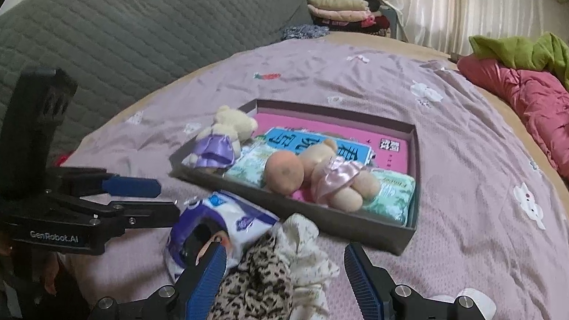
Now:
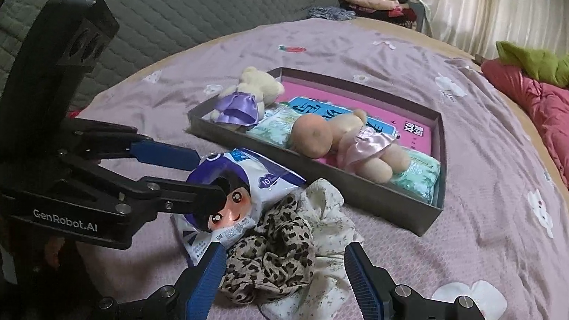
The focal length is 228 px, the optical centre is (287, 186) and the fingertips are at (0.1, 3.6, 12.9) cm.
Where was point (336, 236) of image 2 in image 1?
[311, 267]
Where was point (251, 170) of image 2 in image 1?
[228, 214]
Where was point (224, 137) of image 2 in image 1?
[204, 179]
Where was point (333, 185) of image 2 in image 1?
[307, 218]
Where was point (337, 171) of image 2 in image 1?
[310, 205]
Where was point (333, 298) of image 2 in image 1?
out of view
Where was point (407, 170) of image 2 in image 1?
[379, 194]
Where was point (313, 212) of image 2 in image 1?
[289, 248]
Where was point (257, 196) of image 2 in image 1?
[236, 239]
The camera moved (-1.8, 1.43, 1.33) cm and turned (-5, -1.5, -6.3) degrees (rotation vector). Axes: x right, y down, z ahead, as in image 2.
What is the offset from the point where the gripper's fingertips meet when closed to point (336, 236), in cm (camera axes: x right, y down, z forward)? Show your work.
Same point in image 1: (311, 267)
Lens distortion: small
With the camera's turn undone = (311, 267) rotated by (5, 1.5, 6.3) degrees = (309, 248)
Parallax in x = 309 - 336 = -27 px
Pixels from centre = 309 - 287 = 22 px
Depth = (focal length * move right - pixels from centre * move ahead) / parallax = (228 * (-1.8) - 22 * 1.33) / (-27) = (-410.4 - 29.26) / (-27) = -439.66 / (-27) = 16.3 cm
Right of the camera ~ 3.6 cm
Down from the camera ~ 3.7 cm
Offset = (right, down, depth) - fingertips = (3.6, 3.7, 16.3) - (0.1, 3.6, 12.9) = (3.5, 0.1, 3.4) cm
Between the fingers? no
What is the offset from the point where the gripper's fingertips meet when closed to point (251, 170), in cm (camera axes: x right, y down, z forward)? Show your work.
Same point in image 1: (228, 214)
Lens distortion: too large to triangulate
Estimated depth ~ 17.3 cm
Right of the camera = (x - centre x) * depth / focal length = (251 - 287) * 17.3 / 228 = -2.7 cm
Down from the camera = (y - centre y) * depth / focal length = (170 - 186) * 17.3 / 228 = -1.2 cm
Offset = (right, down, depth) - fingertips = (-2.7, -1.2, 17.3) - (0.1, 3.6, 12.9) = (-2.8, -4.8, 4.4) cm
Between the fingers? no
